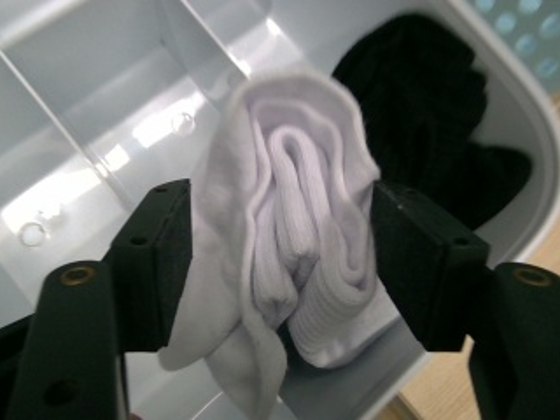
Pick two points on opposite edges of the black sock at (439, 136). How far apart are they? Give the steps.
True span ≈ 7.6 cm
Edges: (380, 27), (485, 221)
Span in pixels = sqrt((485 - 380)^2 + (221 - 27)^2) = 221 px
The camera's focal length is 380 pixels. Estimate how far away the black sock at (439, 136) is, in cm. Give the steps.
Distance = focal length * true span / span in pixels = 380 * 7.6 / 221 = 13.1 cm
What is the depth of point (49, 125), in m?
0.175
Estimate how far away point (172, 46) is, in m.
0.178
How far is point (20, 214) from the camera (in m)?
0.170
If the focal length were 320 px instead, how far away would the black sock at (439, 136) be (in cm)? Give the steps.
Distance = focal length * true span / span in pixels = 320 * 7.6 / 221 = 11.0 cm
